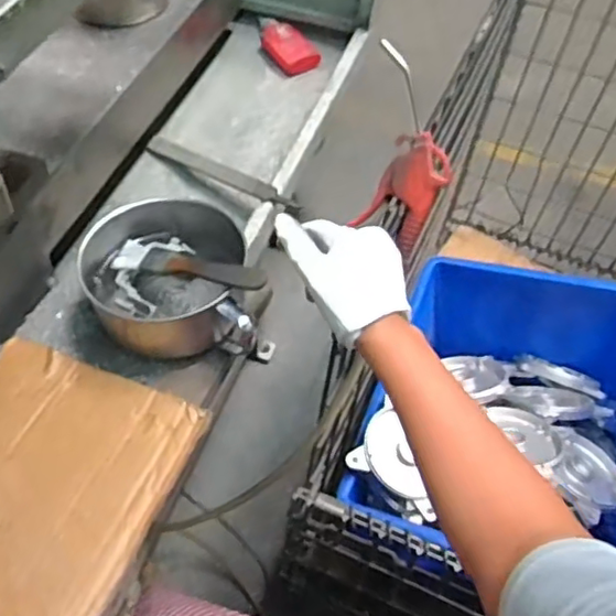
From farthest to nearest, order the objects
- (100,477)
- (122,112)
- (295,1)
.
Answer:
(295,1), (122,112), (100,477)

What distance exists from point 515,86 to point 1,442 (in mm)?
1303

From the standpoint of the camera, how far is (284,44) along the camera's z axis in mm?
1043

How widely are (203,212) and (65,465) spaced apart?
0.853ft

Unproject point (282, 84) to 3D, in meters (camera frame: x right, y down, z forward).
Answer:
(-0.039, -0.331, 1.028)

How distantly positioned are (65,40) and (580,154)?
1.18 metres

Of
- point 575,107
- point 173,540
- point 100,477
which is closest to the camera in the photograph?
point 100,477

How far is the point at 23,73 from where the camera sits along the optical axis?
2.546 feet

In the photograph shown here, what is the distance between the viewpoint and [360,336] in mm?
544

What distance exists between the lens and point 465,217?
69.10 inches

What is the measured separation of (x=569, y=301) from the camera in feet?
4.12

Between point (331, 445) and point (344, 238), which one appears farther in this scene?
point (331, 445)

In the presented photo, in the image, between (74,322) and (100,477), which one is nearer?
(100,477)

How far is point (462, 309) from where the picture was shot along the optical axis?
1414 mm

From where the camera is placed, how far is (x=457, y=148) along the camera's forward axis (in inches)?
64.92

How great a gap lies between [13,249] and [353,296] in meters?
0.35

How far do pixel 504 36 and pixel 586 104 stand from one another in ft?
0.77

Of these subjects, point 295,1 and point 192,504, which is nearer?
point 295,1

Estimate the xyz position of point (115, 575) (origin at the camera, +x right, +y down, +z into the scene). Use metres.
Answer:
(-0.144, 0.201, 0.492)

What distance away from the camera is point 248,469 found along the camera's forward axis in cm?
142.3

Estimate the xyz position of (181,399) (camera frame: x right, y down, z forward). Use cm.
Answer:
(-11.1, 8.0, 58.4)

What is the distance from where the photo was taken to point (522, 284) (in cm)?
127.1

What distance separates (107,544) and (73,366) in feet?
0.58
